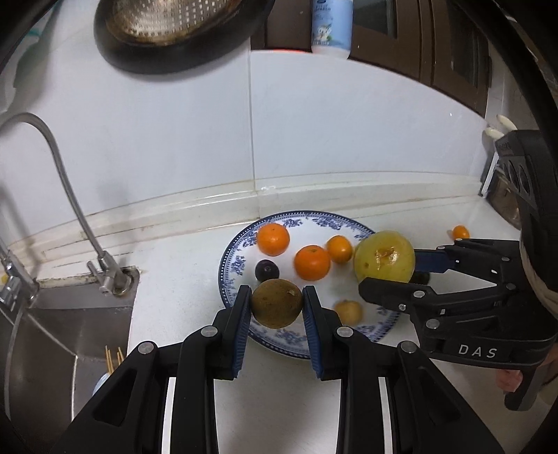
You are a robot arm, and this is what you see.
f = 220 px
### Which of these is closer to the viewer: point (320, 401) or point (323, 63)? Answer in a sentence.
Point (320, 401) is the nearer one.

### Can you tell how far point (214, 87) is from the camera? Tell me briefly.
About 20.8 centimeters from the camera.

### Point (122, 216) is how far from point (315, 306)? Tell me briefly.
approx 32.0 centimeters

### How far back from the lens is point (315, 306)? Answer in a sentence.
It's about 9.3 centimeters away.

